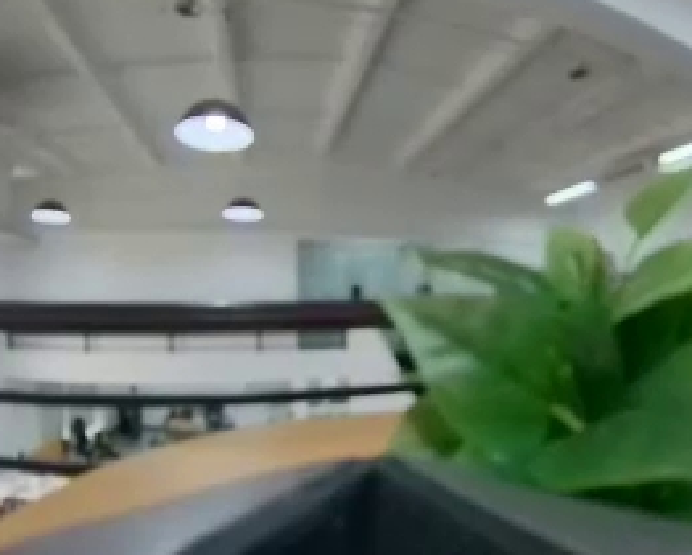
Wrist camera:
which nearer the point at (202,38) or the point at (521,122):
The point at (202,38).
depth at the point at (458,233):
6.9 meters.
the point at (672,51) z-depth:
1.4 meters.
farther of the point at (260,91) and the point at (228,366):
The point at (228,366).
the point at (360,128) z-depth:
5.8 meters.
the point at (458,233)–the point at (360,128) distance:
2.6 meters.
